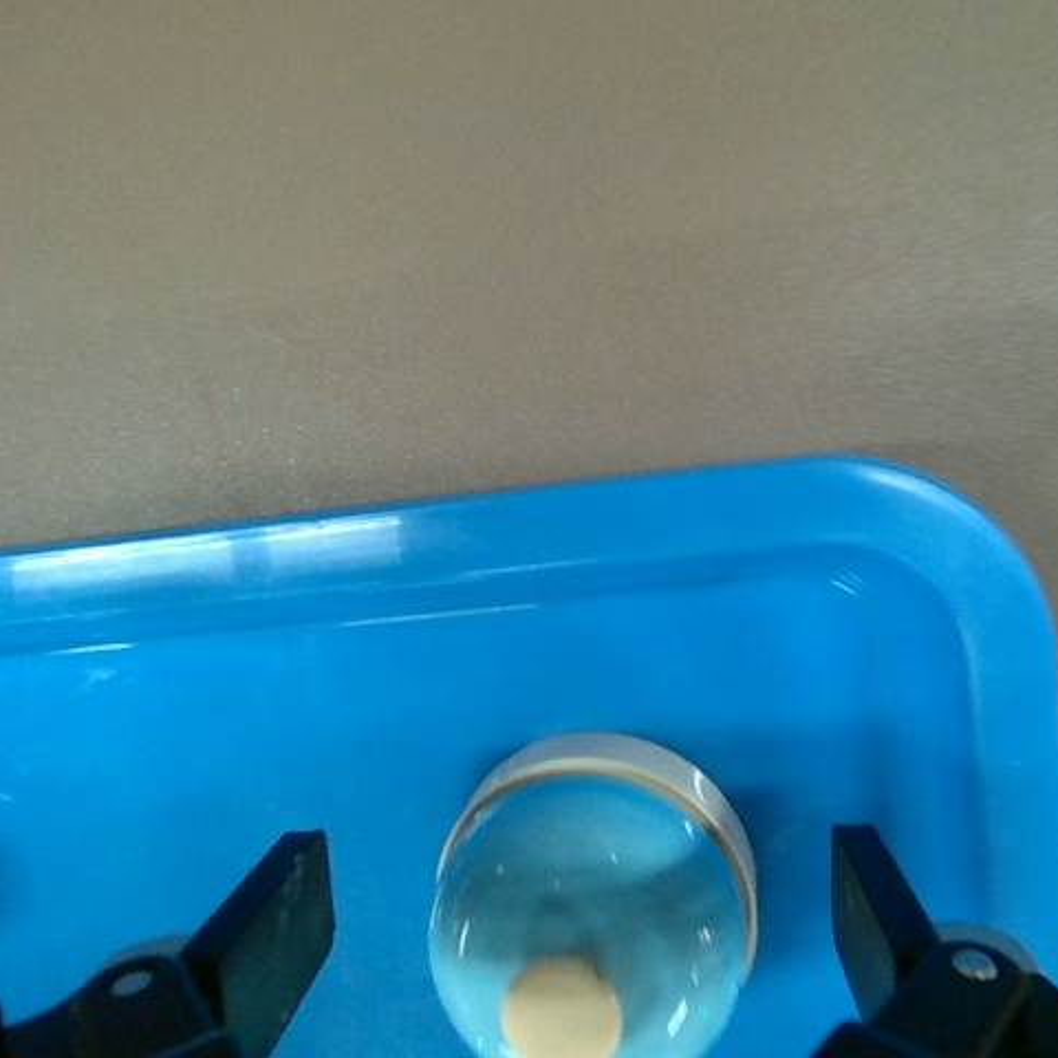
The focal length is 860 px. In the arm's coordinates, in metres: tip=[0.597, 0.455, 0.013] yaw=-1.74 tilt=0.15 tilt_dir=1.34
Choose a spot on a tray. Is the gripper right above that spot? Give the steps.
Tray: at (155, 704)
Where the gripper would land: (581, 842)
Offset right in the image: about -0.097 m
Offset up in the image: about 0.021 m
Image right, in the arm's axes = (cos(yaw), sin(yaw)) = (cos(-1.74), sin(-1.74)) = (-0.168, -0.986)
Image up, in the arm's axes = (-sin(yaw), cos(yaw)) = (0.986, -0.168)
Move = offset right * image right + offset up * image up = -0.097 * (-0.168, -0.986) + 0.021 * (0.986, -0.168) = (0.037, 0.092) m
Target = tip + move = (0.597, 0.455) + (0.037, 0.092) = (0.634, 0.547) m
Length of the move = sqrt(0.037^2 + 0.092^2) = 0.099 m
Lined up (within 0.02 m)? 0.099 >= 0.02, so no
